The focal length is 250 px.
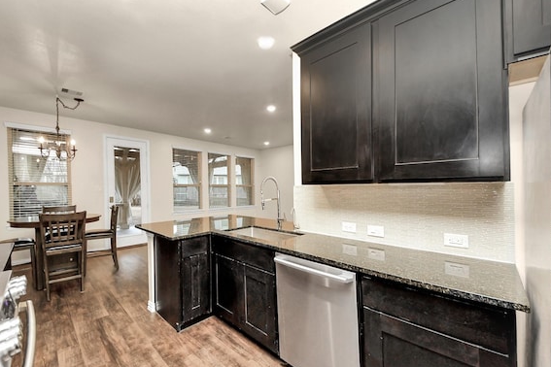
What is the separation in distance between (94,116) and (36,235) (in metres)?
2.25

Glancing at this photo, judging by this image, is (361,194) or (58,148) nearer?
(361,194)

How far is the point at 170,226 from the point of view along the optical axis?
8.62 feet

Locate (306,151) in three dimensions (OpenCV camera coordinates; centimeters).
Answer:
(24, -25, 197)

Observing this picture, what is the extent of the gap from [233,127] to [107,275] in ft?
11.3

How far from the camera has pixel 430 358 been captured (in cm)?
115

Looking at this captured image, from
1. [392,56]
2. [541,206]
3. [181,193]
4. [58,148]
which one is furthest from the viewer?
[181,193]

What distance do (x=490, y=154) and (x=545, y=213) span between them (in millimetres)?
396

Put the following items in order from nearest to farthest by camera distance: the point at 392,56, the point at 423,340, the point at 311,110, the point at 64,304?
the point at 423,340, the point at 392,56, the point at 311,110, the point at 64,304

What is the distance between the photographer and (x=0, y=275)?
41.4 inches

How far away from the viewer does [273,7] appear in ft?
5.68

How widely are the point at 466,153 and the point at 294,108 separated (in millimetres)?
1431

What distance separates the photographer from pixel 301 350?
64.2 inches

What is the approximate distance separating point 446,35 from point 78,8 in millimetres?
2333

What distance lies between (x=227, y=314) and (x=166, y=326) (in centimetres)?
60

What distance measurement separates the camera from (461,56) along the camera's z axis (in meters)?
1.29

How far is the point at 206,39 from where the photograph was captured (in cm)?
212

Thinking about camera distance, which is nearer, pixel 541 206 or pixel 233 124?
pixel 541 206

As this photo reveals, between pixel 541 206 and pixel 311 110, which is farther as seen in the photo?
pixel 311 110

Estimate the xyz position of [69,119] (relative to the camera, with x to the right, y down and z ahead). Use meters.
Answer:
(-3.71, -1.14, 4.28)

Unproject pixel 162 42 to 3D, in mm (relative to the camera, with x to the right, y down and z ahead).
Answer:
(-988, -1227, 2131)

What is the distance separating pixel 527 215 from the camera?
1244 mm

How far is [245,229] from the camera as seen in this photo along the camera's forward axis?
2.66m
